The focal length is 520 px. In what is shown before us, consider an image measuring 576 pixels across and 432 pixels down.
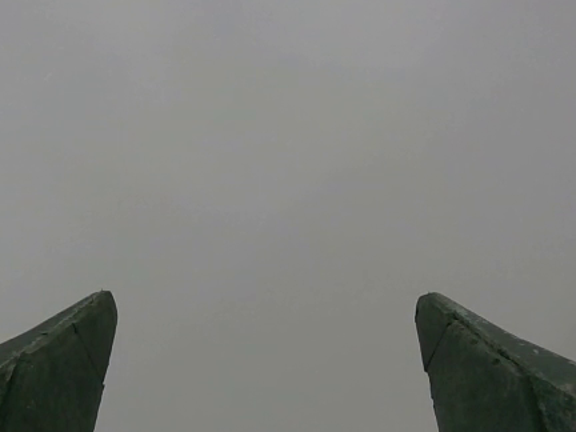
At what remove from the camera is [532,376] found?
8.7 cm

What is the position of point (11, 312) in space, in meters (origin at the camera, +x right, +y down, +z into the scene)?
(-0.194, 0.068, 0.351)

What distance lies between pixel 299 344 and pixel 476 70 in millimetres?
246

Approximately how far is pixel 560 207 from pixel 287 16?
0.816ft

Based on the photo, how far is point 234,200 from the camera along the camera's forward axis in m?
0.376

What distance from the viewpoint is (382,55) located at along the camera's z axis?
401mm

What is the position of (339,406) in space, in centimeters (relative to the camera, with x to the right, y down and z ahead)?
(3.6, 13.4, 36.3)

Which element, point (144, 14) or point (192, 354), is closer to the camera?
point (192, 354)

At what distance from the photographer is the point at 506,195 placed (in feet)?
1.287

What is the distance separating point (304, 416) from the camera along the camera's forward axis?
36.0cm

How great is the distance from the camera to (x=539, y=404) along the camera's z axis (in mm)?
83

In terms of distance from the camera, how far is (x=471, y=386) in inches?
4.32

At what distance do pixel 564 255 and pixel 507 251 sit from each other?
0.043 metres

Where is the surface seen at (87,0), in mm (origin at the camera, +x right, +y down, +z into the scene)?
(-151, -162, 388)

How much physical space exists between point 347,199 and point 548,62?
0.624 feet

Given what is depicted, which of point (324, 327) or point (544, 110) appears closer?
point (324, 327)

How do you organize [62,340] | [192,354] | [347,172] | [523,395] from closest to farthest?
[523,395], [62,340], [192,354], [347,172]

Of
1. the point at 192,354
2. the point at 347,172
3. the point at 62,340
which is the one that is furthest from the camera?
the point at 347,172

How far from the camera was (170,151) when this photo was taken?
377 millimetres

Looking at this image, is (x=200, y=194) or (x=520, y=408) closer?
(x=520, y=408)

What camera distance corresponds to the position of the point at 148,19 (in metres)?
0.390

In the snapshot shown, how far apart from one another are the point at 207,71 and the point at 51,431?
0.323m

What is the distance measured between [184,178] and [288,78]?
4.24 inches
